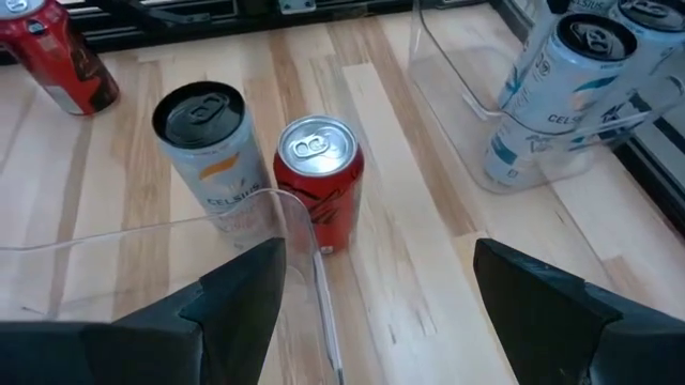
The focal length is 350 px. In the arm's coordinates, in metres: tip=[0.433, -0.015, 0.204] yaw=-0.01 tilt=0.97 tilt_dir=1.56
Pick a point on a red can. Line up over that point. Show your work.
Red can: at (319, 175)
Where the gripper would land: (361, 366)
Offset right in the image ≈ -0.030 m
Offset up in the image ≈ 0.092 m
Image right, in the arm's axes = (cos(yaw), sin(yaw)) = (cos(-0.01), sin(-0.01)) = (1.000, -0.010)
Image up, in the arm's axes = (-sin(yaw), cos(yaw)) = (0.010, 1.000)
Move = offset right * image right + offset up * image up = -0.030 * (1.000, -0.010) + 0.092 * (0.010, 1.000) = (-0.029, 0.092) m
Target = tip + move = (0.433, -0.015) + (-0.029, 0.092) = (0.404, 0.077) m
Length of the move = sqrt((-0.029)^2 + 0.092^2) = 0.096 m
Lined up to begin with (within 0.02 m)? 0.096 >= 0.02, so no
